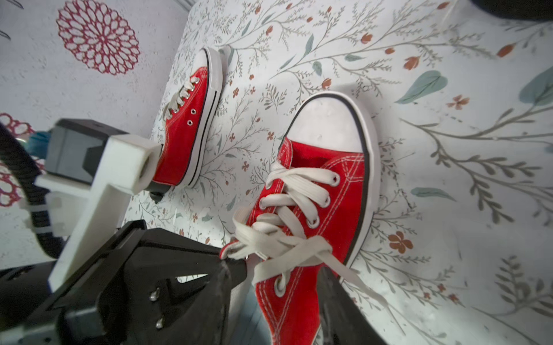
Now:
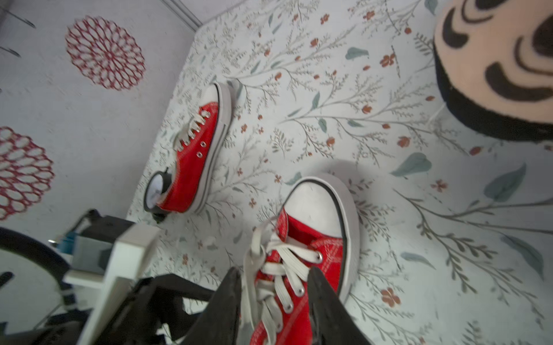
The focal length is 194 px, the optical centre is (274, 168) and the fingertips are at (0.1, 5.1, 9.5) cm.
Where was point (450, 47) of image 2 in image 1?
out of view
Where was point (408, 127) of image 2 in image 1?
[416, 45]
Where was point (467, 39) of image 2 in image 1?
out of view
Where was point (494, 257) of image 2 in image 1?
[537, 173]
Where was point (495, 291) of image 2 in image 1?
[539, 216]
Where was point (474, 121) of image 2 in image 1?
[507, 7]
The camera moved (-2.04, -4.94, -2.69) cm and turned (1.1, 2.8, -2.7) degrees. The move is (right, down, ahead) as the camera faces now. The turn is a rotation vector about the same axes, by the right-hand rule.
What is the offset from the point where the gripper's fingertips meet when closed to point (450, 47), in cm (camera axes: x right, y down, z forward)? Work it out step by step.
Same point in image 1: out of view, so can't triangulate
Estimated depth ~ 13.7 cm
Right of the camera ~ 12.5 cm
Down from the camera ~ -8.1 cm
From the fingertips = (right, down, depth) - fingertips = (12.5, -8.1, 13.7) - (0.1, 5.1, 9.5) = (12.4, -13.2, 4.2) cm
Between the fingers? no
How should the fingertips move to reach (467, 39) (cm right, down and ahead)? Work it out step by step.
Same point in image 1: out of view, so can't triangulate
Estimated depth ~ 12.5 cm
Right of the camera ~ 12.5 cm
Down from the camera ~ -7.8 cm
From the fingertips = (right, down, depth) - fingertips = (12.5, -7.8, 12.5) - (0.1, 5.1, 9.5) = (12.4, -12.9, 3.0) cm
Between the fingers? no
